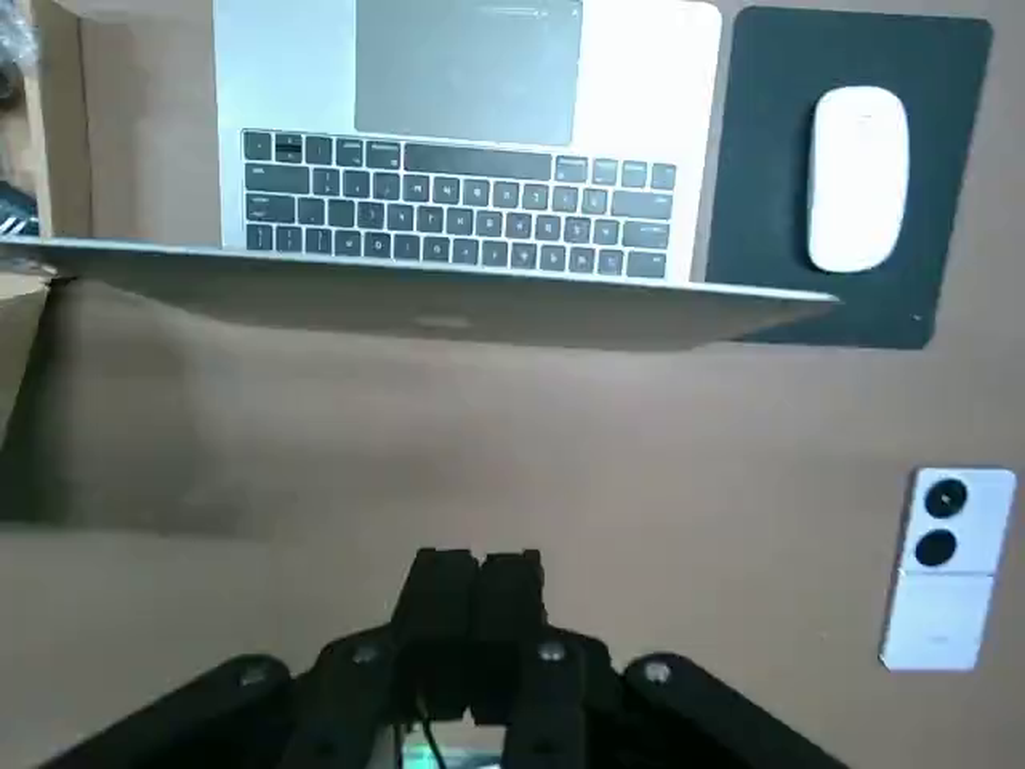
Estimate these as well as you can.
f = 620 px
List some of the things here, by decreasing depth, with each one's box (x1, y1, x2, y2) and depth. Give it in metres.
- silver laptop: [215, 0, 721, 285]; 0.390 m
- black mouse pad: [706, 6, 991, 349]; 0.386 m
- white computer mouse: [809, 87, 910, 274]; 0.379 m
- cardboard box: [0, 272, 46, 442]; 0.360 m
- cardboard box: [0, 0, 91, 237]; 0.351 m

